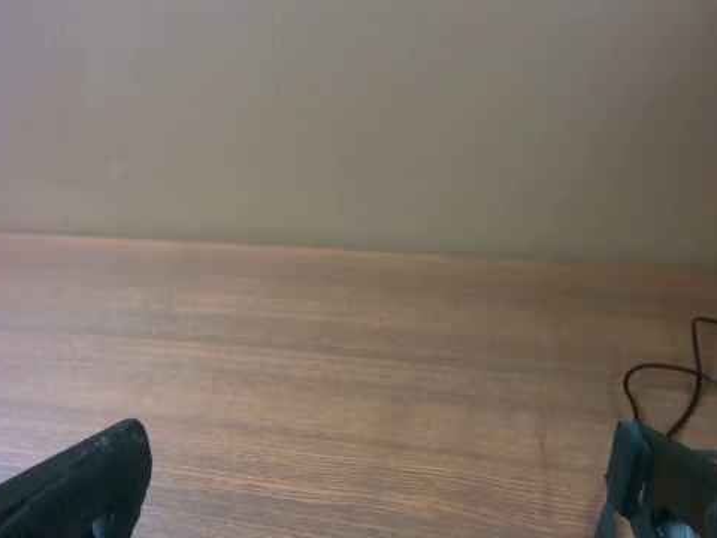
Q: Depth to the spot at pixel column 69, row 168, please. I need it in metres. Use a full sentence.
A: The scene depth at the spot at pixel column 69, row 168 is 0.686 meters.
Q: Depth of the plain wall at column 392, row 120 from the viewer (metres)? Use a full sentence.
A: The camera sees the plain wall at column 392, row 120 at a depth of 0.583 meters.
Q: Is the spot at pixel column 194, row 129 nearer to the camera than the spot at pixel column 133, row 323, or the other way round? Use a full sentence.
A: Comparing how far the spot at pixel column 133, row 323 and the spot at pixel column 194, row 129 are from the camera, the nearer is the spot at pixel column 133, row 323.
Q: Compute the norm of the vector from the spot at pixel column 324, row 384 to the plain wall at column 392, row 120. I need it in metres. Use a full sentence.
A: The segment joining the spot at pixel column 324, row 384 and the plain wall at column 392, row 120 has a length of 0.337 meters.
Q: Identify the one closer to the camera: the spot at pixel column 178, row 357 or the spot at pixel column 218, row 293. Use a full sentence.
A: Out of the spot at pixel column 178, row 357 and the spot at pixel column 218, row 293, closest to the camera is the spot at pixel column 178, row 357.
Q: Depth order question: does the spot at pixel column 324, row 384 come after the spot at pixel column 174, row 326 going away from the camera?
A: nope
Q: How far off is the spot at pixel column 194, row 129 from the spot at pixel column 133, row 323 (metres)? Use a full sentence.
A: The Euclidean distance from the spot at pixel column 133, row 323 to the spot at pixel column 194, row 129 measures 0.270 meters.
